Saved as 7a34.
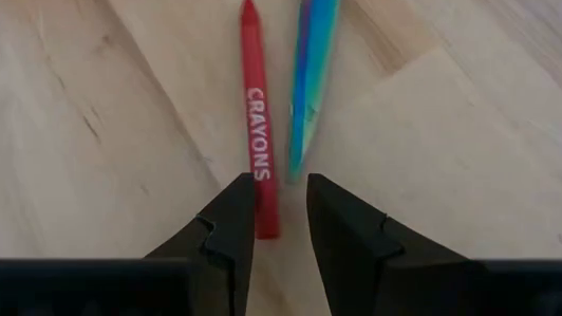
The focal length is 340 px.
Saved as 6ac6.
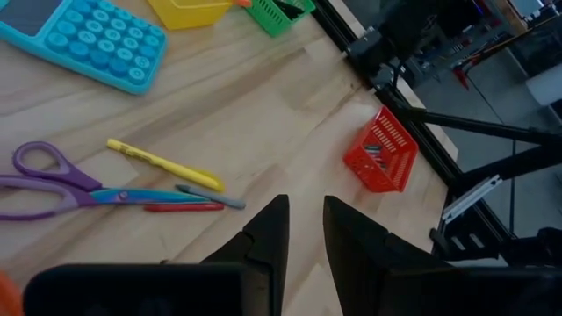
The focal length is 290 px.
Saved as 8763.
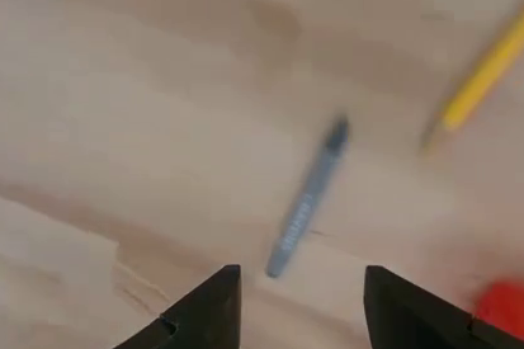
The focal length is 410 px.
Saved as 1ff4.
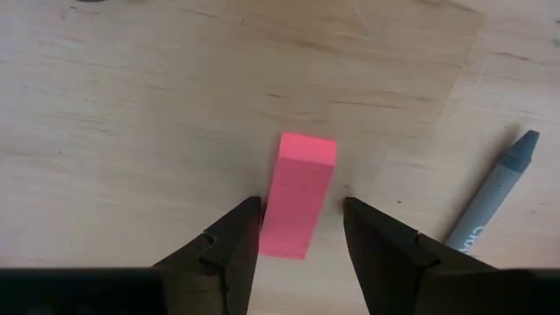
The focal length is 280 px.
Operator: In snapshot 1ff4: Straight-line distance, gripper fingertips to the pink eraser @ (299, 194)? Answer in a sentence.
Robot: It measures 1.5 centimetres.
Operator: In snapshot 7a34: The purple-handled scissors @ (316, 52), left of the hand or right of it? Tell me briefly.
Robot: Should be right.
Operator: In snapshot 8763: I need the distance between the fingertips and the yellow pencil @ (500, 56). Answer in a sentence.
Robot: I'd put it at 10.5 centimetres.
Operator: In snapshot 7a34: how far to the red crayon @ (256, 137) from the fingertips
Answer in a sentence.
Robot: The gap is 1.9 centimetres.
